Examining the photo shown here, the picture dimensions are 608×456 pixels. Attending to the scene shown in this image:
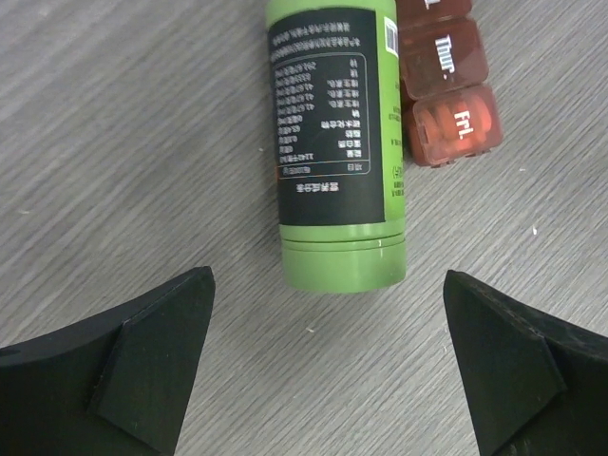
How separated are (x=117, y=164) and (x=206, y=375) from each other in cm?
9.9

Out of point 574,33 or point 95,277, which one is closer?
point 95,277

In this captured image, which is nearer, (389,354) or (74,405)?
(74,405)

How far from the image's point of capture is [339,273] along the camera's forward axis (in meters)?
0.14

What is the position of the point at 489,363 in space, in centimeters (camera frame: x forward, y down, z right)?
(10.4, 3.6, 4.9)

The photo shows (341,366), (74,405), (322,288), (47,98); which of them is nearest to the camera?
(74,405)

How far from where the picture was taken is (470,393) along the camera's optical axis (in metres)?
0.12

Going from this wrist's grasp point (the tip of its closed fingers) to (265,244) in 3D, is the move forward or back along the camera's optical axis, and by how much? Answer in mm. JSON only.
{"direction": "forward", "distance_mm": 37}

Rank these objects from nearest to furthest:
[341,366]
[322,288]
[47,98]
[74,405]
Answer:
[74,405] → [322,288] → [47,98] → [341,366]

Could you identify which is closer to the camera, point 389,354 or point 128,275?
point 128,275

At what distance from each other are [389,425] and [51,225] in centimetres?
17.9

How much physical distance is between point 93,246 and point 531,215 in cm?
20.8

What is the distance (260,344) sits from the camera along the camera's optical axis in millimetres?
189

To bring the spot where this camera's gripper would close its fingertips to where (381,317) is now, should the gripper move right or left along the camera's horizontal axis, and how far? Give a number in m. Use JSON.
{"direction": "right", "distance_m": 0.030}

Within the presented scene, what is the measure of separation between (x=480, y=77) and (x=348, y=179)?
0.08 m

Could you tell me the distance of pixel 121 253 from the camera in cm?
17.7

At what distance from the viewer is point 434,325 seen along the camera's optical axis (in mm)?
202

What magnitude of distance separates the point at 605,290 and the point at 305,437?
182 mm

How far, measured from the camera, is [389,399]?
0.20 m

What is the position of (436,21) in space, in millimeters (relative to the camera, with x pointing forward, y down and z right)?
(167, -86, 55)

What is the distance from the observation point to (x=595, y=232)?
0.698 feet

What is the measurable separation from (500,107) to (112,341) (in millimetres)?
196

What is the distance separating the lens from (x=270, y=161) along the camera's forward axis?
7.22 inches

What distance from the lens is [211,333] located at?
18.6 cm

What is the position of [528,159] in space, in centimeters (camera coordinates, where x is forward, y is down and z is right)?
(20.3, -3.6, 11.6)

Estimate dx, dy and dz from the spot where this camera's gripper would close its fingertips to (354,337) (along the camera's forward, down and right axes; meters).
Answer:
(0.047, 0.034, 0.016)

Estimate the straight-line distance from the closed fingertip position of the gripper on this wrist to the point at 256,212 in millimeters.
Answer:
52
